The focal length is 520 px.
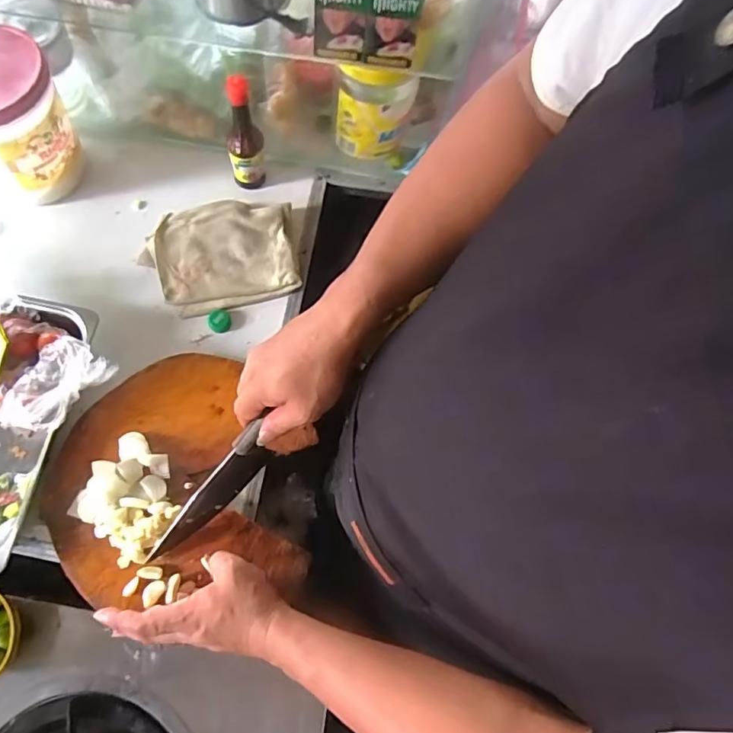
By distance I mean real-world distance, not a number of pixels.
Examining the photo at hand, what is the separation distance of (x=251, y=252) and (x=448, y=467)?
19.40 inches

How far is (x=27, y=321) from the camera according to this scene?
59.0cm

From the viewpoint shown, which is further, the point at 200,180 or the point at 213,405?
the point at 200,180

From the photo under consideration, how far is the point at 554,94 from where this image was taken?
0.380 meters

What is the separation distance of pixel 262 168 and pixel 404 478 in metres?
0.559

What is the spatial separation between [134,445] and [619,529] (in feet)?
1.640

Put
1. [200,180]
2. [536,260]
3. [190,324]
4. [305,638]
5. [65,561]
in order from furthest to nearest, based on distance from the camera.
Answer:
[200,180], [190,324], [65,561], [305,638], [536,260]

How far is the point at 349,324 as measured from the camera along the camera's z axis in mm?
443

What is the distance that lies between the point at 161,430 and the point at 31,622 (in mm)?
270

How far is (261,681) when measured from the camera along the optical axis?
548 mm

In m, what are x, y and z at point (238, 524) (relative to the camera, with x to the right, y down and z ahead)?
(-0.147, 0.181, 0.562)

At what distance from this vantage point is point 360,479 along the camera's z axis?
0.408 meters

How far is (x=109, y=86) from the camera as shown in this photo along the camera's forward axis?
0.709 meters

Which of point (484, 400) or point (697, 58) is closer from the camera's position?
point (697, 58)

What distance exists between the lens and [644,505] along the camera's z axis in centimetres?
21.0

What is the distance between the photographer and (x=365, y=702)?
1.242 feet

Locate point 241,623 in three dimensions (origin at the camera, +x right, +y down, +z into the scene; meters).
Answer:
(-0.114, 0.236, 0.443)

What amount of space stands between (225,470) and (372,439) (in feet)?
0.651

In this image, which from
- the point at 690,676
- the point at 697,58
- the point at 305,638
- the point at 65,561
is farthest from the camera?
the point at 65,561

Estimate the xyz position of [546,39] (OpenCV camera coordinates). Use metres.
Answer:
(0.113, -0.210, 0.388)

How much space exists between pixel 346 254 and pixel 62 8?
1.624 ft

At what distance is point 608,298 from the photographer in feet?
0.789

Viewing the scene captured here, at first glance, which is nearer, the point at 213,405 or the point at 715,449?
the point at 715,449
